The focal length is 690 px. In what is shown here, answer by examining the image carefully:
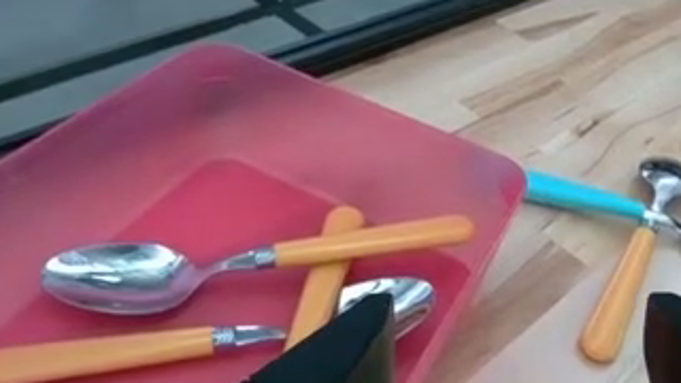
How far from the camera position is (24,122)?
5.589 ft

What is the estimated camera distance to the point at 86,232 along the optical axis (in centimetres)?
34.4

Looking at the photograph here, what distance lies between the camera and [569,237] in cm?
37.5

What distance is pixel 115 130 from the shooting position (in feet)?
1.136

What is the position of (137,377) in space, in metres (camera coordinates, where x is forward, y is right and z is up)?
(0.296, -0.081, -0.076)

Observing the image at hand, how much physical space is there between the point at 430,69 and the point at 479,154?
0.613ft

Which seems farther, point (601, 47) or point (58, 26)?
point (58, 26)

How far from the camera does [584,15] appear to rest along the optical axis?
58.6 cm

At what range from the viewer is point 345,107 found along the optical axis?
1.143 feet

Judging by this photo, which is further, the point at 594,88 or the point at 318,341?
the point at 594,88

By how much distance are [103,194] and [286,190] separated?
0.295 feet

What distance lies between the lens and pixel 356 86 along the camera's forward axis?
47.0cm

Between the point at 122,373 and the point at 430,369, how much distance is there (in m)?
0.128

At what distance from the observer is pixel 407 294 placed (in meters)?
0.306

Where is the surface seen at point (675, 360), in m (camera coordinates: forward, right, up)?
(0.086, 0.045, -0.023)

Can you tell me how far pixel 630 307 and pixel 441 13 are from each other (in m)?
0.290

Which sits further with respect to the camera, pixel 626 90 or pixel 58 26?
pixel 58 26

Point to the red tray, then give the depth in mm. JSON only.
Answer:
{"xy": [26, 179], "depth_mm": 310}
